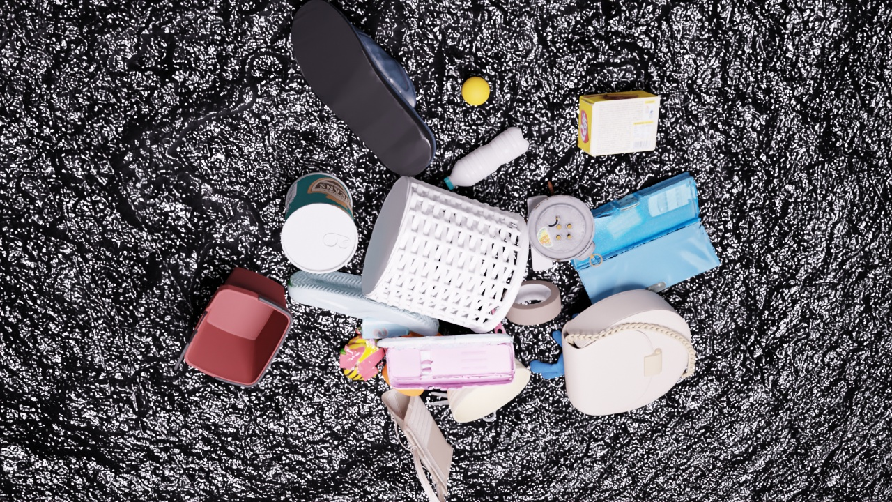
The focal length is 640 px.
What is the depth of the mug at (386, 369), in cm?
108.0
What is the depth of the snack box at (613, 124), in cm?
97.4
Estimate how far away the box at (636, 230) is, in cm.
107.1
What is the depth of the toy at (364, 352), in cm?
107.2
